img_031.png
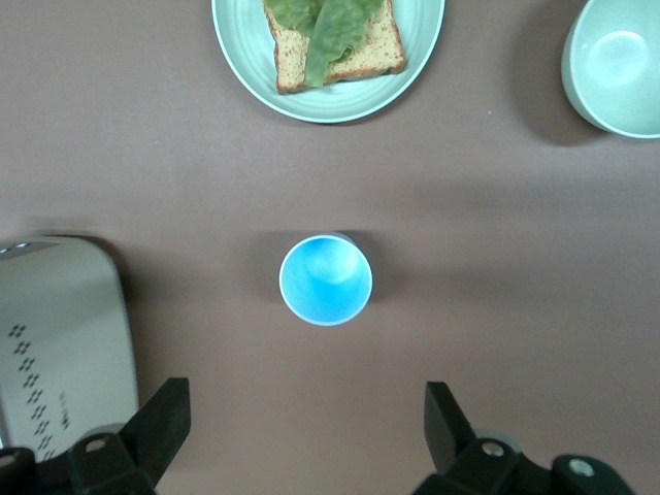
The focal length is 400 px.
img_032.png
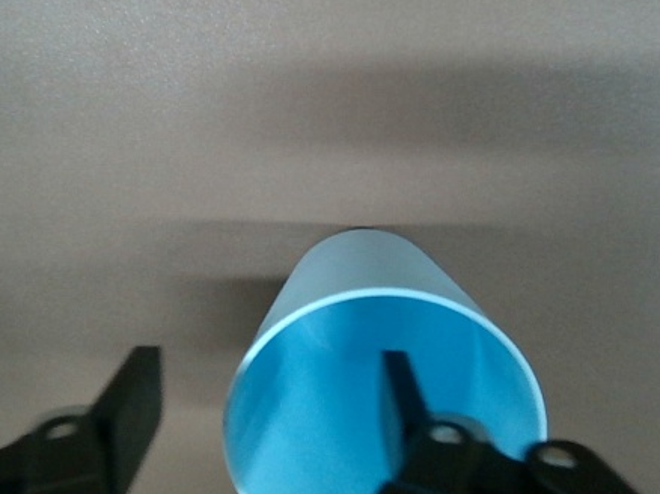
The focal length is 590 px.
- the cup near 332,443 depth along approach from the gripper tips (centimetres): 1.5
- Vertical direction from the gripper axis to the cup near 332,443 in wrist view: down
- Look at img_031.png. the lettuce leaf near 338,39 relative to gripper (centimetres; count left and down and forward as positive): [-1.5, -22.2, 18.4]
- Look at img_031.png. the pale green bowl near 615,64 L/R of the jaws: right
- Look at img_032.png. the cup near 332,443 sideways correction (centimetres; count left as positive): -1.8
